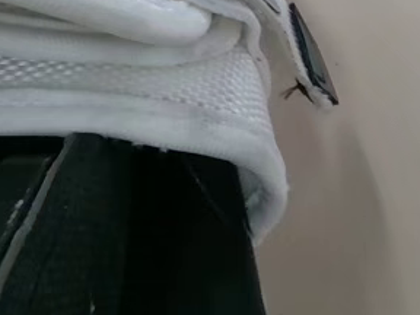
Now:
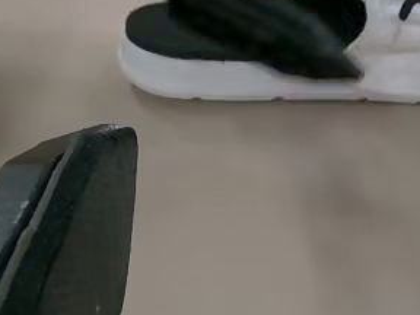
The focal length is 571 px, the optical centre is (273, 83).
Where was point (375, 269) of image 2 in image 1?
out of view
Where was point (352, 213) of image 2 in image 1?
out of view
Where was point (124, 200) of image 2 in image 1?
on the gripper
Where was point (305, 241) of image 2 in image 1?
out of view
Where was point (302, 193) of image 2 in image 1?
out of view
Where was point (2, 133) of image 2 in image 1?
out of view
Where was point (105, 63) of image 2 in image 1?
out of view
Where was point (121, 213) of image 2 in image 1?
on the gripper
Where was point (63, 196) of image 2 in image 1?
on the gripper
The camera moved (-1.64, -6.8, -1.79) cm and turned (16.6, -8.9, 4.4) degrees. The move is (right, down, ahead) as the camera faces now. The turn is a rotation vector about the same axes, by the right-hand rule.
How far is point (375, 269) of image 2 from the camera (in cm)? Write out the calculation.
Match in image 1: out of view, so can't triangulate
Estimated depth: about 22.8 cm
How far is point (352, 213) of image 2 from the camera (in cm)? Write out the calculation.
Match in image 1: out of view, so can't triangulate
Estimated depth: about 25.3 cm
